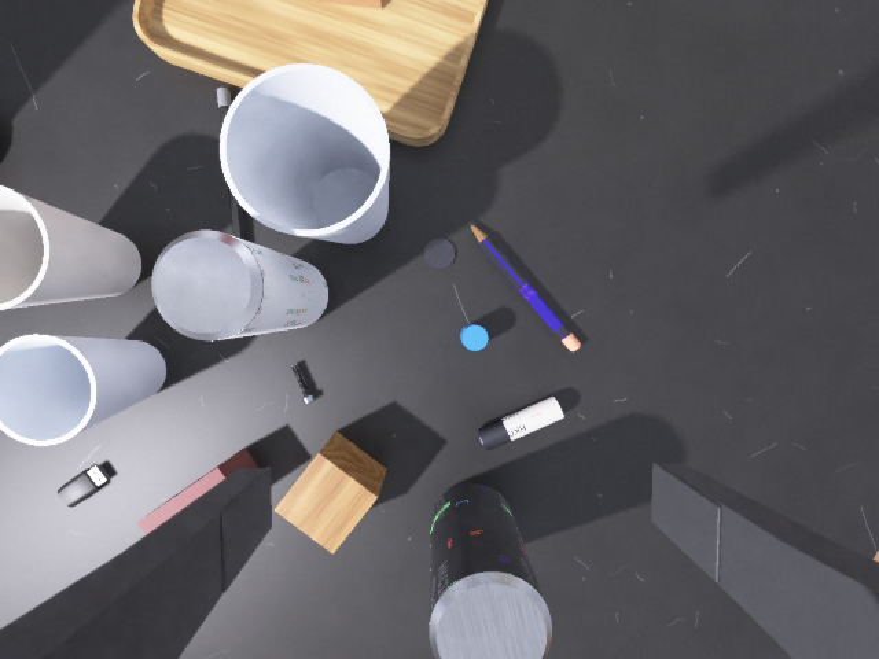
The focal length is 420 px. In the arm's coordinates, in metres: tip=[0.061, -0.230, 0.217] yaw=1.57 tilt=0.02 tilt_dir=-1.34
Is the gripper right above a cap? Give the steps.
Cap: at (474, 337)
Spot straight below the gripper: (444, 372)
Gap right in the picture ≈ 0.022 m
Gap up in the picture ≈ 0.030 m
Picture right, in the arm's axes = (cos(yaw), sin(yaw)) = (cos(1.57), sin(1.57)) = (0.001, 1.000)
Picture up, in the arm's axes = (-sin(yaw), cos(yaw)) = (-1.000, 0.001)
Move = gap right × picture right + gap up × picture up = 0.022 × (0.001, 1.000) + 0.030 × (-1.000, 0.001) = (-0.030, 0.022) m
New position = tip + move = (0.061, -0.230) + (-0.030, 0.022) = (0.031, -0.208) m
Length of the move = √((-0.030)² + 0.022²) = 0.037 m
Lined up (within 0.02 m)? 0.037 ≥ 0.02, so no
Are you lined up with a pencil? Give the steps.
Pencil: at (526, 290)
Spot straight below the gripper: (444, 372)
Gap right in the picture ≈ 0.063 m
Gap up in the picture ≈ 0.065 m
Picture right, in the arm's axes = (cos(yaw), sin(yaw)) = (cos(1.57), sin(1.57)) = (0.001, 1.000)
Picture up, in the arm's axes = (-sin(yaw), cos(yaw)) = (-1.000, 0.001)
Move = gap right × picture right + gap up × picture up = 0.063 × (0.001, 1.000) + 0.065 × (-1.000, 0.001) = (-0.065, 0.063) m
New position = tip + move = (0.061, -0.230) + (-0.065, 0.063) = (-0.004, -0.167) m
Length of the move = √((-0.065)² + 0.063²) = 0.091 m
Lined up (within 0.02 m)? 0.091 ≥ 0.02, so no
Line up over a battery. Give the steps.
Battery: at (521, 423)
Spot straight below the gripper: (444, 372)
Gap right in the picture ≈ 0.058 m
Gap up in the picture ≈ -0.037 m
Picture right, in the arm's axes = (cos(yaw), sin(yaw)) = (cos(1.57), sin(1.57)) = (0.001, 1.000)
Picture up, in the arm's axes = (-sin(yaw), cos(yaw)) = (-1.000, 0.001)
Move = gap right × picture right + gap up × picture up = 0.058 × (0.001, 1.000) + (-0.037) × (-1.000, 0.001) = (0.037, 0.058) m
New position = tip + move = (0.061, -0.230) + (0.037, 0.058) = (0.098, -0.172) m
Length of the move = √(0.037² + 0.058²) = 0.069 m
Lined up before the move (within 0.02 m)? 0.069 ≥ 0.02, so no
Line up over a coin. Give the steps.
Coin: at (438, 253)
Spot straight below the gripper: (444, 372)
Gap right in the picture ≈ -0.004 m
Gap up in the picture ≈ 0.094 m
Picture right, in the arm's axes = (cos(yaw), sin(yaw)) = (cos(1.57), sin(1.57)) = (0.001, 1.000)
Picture up, in the arm's axes = (-sin(yaw), cos(yaw)) = (-1.000, 0.001)
Move = gap right × picture right + gap up × picture up = -0.004 × (0.001, 1.000) + 0.094 × (-1.000, 0.001) = (-0.094, -0.004) m
New position = tip + move = (0.061, -0.230) + (-0.094, -0.004) = (-0.033, -0.234) m
Length of the move = √((-0.094)² + (-0.004)²) = 0.094 m
Lined up before the move (within 0.02 m)? 0.094 ≥ 0.02, so no
